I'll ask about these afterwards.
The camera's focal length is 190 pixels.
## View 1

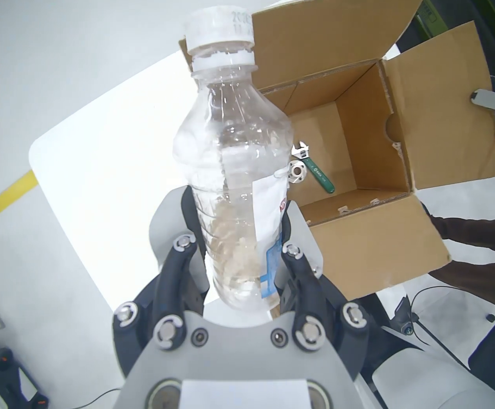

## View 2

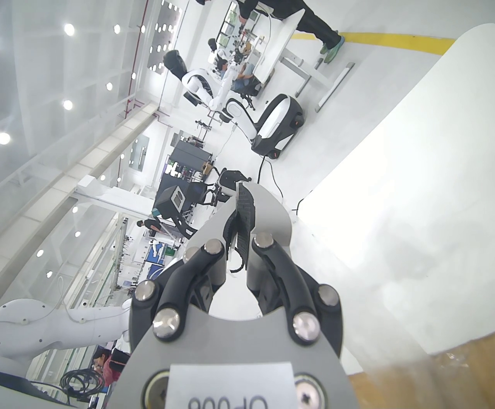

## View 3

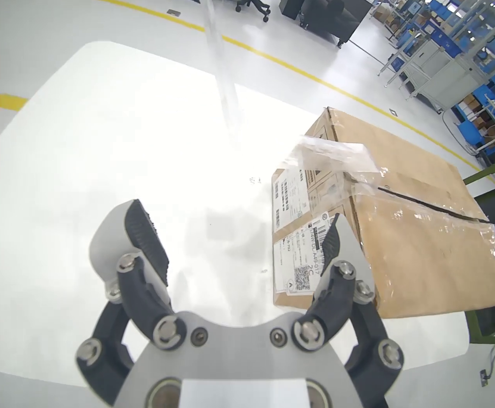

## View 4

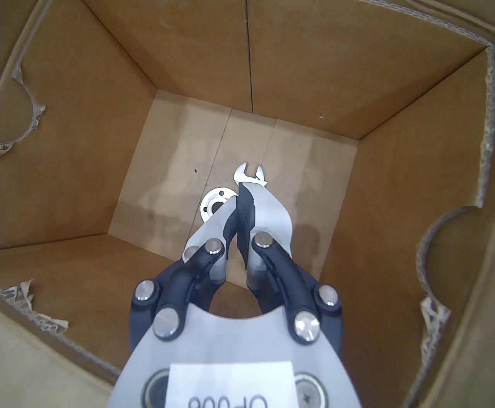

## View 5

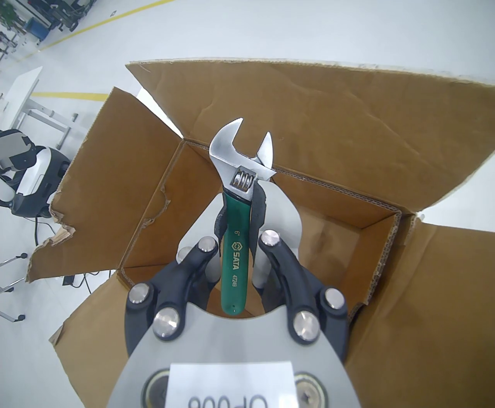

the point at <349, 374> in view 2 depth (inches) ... 12.0
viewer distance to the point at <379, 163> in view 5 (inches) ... 5.4
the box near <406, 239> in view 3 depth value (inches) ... 7.1
